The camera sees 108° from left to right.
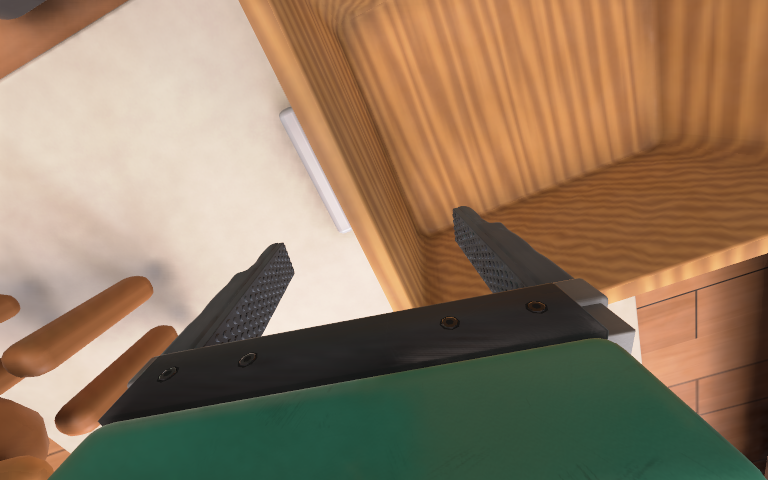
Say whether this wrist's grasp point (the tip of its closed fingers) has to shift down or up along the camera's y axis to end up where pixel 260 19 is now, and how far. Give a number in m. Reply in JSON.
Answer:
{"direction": "up", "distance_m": 0.150}

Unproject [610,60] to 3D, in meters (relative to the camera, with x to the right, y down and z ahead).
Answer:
(0.309, -0.245, 0.382)

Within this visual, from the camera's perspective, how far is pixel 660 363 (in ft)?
2.035

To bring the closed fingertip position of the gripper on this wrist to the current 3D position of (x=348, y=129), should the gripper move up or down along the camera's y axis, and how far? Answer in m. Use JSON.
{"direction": "up", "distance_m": 0.106}

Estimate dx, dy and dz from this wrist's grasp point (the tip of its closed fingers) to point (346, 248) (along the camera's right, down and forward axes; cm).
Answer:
(-5.7, 1.4, 30.8)

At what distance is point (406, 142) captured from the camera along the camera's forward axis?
0.420 m

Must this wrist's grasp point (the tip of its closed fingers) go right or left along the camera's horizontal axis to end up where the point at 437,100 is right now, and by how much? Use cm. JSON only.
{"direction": "right", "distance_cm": 8.5}

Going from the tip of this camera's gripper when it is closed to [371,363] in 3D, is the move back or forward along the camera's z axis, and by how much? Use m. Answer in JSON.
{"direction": "back", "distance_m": 0.125}

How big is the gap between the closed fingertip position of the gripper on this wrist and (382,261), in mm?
76

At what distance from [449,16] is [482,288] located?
350 mm

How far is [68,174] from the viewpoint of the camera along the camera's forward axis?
0.442m

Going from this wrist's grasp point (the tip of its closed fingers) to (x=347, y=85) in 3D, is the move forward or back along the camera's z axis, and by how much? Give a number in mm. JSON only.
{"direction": "forward", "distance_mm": 135}

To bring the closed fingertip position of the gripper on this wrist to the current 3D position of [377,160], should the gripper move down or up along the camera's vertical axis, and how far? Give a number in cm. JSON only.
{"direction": "up", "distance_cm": 9.9}

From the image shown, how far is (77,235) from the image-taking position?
480 millimetres

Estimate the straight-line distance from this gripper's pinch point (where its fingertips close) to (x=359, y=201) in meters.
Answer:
0.063

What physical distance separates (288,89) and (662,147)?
52.4 cm

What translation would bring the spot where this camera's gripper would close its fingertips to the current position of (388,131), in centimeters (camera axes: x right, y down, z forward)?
(1.5, -16.2, 22.8)

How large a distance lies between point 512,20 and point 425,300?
37.8 centimetres

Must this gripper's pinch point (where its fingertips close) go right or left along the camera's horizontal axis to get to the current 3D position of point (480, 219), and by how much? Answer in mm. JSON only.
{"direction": "right", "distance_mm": 61}

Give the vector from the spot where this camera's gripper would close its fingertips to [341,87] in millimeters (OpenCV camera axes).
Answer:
(-35, -160, 105)
